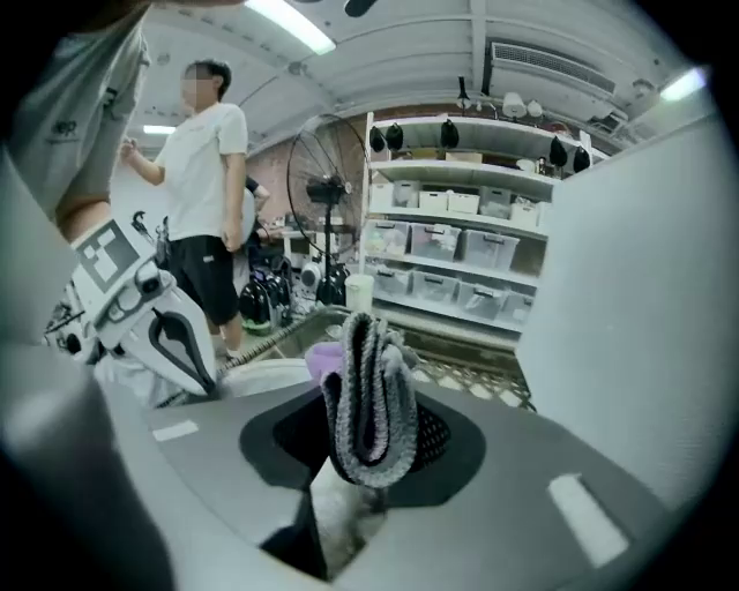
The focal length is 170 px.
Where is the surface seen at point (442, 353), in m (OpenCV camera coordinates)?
(0.111, 0.096, 0.247)

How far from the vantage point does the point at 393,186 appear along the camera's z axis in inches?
54.50

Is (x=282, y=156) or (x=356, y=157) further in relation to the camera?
(x=282, y=156)

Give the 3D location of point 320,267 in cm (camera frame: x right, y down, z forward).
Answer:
(-56.6, -27.4, 190.7)

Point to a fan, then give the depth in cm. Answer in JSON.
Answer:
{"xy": [319, 191], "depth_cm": 86.7}

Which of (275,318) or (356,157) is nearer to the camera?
(275,318)

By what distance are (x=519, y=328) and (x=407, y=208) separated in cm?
142.6

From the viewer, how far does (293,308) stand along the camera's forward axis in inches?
63.38

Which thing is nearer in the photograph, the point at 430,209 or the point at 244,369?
the point at 244,369

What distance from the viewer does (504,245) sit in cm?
111.6

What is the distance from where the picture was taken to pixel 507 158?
1257 mm

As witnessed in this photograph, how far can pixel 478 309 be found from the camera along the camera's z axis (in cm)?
135.1

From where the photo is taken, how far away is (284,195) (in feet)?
8.870

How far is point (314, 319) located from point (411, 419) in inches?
11.14

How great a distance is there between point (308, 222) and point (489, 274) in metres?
2.516

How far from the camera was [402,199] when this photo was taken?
4.597ft

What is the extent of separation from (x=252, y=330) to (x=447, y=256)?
167.4 cm

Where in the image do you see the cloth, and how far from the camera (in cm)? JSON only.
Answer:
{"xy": [367, 397], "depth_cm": 6.8}

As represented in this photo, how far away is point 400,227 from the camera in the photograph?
1.440 metres
